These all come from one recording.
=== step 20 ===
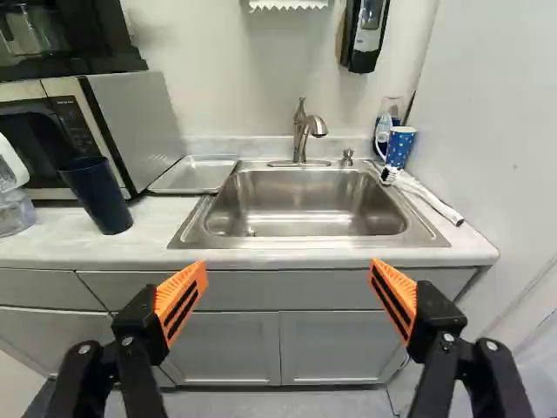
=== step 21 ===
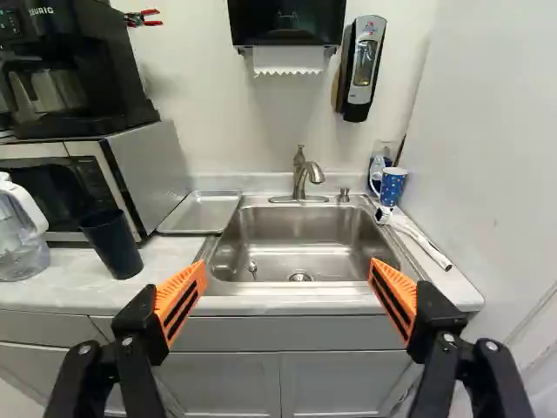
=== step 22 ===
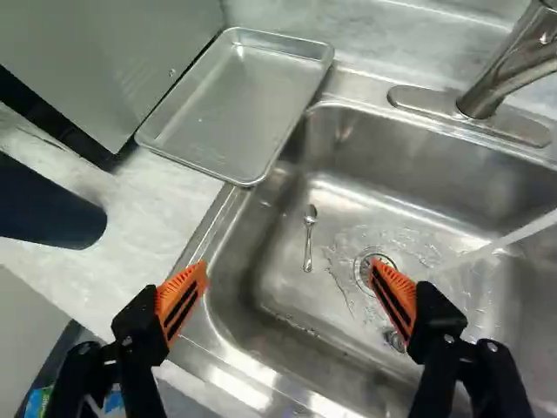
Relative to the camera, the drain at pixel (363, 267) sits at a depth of 45.3 cm.
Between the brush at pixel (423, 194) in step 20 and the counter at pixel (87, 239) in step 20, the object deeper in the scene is the brush.
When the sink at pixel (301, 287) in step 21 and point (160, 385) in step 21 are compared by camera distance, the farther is point (160, 385) in step 21.
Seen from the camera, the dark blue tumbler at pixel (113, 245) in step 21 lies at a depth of 44.3 cm.
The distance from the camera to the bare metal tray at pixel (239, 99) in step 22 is 34.7 cm.
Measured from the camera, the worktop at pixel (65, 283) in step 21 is 48.2 cm away.
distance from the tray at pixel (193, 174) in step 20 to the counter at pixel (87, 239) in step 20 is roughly 35.6 cm
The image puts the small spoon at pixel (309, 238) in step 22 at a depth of 47.0 cm.
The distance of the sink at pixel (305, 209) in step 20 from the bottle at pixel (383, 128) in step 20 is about 40.6 cm.
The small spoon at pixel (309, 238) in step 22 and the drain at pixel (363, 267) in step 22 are 13.5 cm apart.
